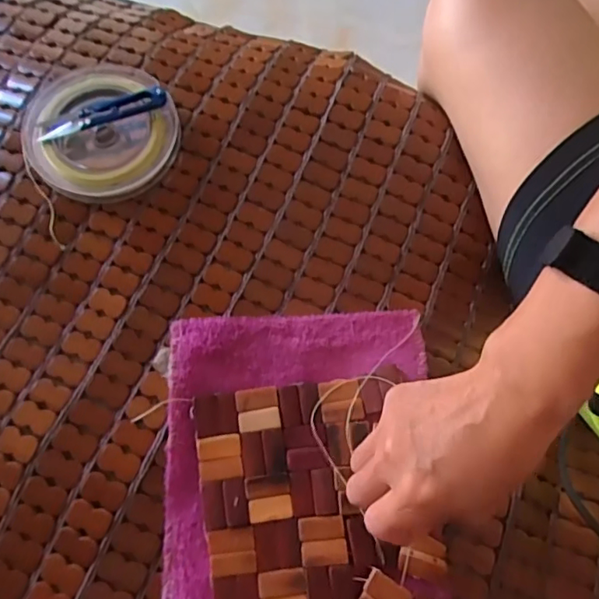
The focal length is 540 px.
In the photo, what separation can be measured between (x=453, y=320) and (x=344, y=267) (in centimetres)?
9.1

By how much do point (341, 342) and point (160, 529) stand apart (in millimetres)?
169

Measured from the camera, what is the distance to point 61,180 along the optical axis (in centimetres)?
41.1

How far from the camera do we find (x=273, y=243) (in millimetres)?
413

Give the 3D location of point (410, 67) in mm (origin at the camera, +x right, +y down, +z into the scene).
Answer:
(187, -391, 918)

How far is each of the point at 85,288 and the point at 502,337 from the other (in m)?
0.286

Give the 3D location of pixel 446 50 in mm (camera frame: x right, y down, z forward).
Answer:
(110, -185, 405)

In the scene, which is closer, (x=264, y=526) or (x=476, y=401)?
(x=476, y=401)

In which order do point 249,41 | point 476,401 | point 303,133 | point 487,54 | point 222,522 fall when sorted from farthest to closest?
point 249,41 → point 303,133 → point 487,54 → point 222,522 → point 476,401

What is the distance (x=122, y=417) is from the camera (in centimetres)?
36.5

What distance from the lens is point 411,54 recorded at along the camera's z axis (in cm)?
91.2

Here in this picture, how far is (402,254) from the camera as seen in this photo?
1.374 ft

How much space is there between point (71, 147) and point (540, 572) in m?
0.460

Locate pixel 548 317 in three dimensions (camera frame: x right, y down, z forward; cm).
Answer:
(12.3, 0.9, 27.0)

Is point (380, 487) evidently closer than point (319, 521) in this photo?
Yes

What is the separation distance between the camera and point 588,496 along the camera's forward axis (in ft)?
1.229

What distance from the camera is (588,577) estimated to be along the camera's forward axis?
344mm

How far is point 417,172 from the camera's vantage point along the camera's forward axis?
432mm

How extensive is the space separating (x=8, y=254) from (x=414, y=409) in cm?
30.8

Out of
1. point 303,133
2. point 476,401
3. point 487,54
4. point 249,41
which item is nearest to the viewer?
point 476,401

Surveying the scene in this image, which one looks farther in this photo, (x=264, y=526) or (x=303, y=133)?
(x=303, y=133)

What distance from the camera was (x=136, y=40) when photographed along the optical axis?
0.477 m

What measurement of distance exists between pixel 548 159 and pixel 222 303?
0.243 metres
